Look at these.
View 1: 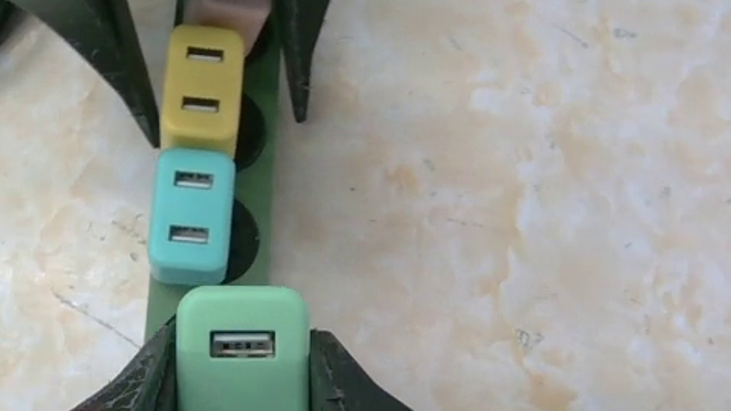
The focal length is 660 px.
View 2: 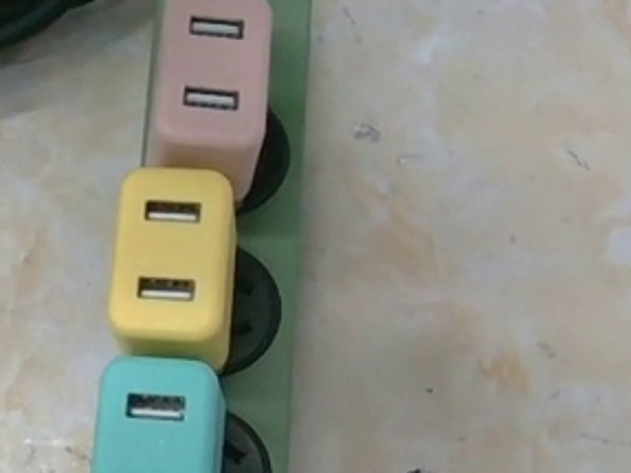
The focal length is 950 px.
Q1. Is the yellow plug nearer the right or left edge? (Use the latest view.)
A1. Left.

